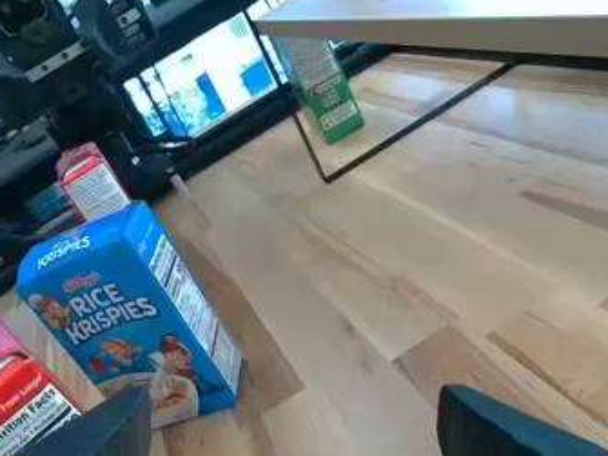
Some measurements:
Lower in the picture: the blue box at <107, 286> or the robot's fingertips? The robot's fingertips
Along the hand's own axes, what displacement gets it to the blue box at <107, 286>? Left by 8.2 centimeters, down by 4.0 centimeters, forward by 19.3 centimeters
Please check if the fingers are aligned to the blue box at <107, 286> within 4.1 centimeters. No
